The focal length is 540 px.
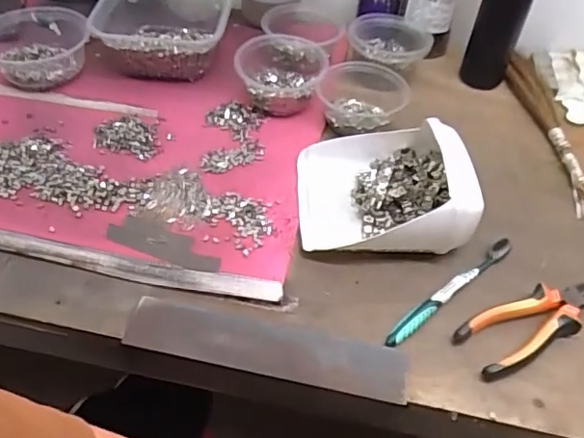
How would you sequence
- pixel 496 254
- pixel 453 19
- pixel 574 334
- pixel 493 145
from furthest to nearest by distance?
pixel 453 19 → pixel 493 145 → pixel 496 254 → pixel 574 334

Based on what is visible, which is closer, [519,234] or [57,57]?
[519,234]

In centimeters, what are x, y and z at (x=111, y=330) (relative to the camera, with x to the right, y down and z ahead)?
(-15.9, 9.8, 49.1)

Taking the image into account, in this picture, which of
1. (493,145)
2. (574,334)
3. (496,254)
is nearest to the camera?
(574,334)

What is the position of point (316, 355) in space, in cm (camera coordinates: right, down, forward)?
(2.2, 11.8, 48.2)

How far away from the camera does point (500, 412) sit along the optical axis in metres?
0.46

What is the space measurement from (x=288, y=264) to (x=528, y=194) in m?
0.30

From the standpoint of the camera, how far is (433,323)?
50.8 cm

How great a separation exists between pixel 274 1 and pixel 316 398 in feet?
1.76

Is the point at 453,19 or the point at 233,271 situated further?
the point at 453,19

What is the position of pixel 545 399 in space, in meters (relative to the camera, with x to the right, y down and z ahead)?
(0.220, 0.154, 0.474)

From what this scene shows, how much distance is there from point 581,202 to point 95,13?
0.71 m

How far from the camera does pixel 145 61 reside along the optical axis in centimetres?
68.6

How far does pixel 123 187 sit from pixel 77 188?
48 mm

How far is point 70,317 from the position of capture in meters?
0.50

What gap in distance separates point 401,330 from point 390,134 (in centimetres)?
22.8

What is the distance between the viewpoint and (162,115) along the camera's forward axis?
66.8cm

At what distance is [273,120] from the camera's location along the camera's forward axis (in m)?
0.67

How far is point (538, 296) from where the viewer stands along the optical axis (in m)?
0.51

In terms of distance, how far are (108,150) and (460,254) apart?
0.41m

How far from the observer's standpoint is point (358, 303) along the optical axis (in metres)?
0.52

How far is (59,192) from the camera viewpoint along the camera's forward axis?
1.890 ft

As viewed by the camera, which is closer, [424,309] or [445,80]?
[424,309]
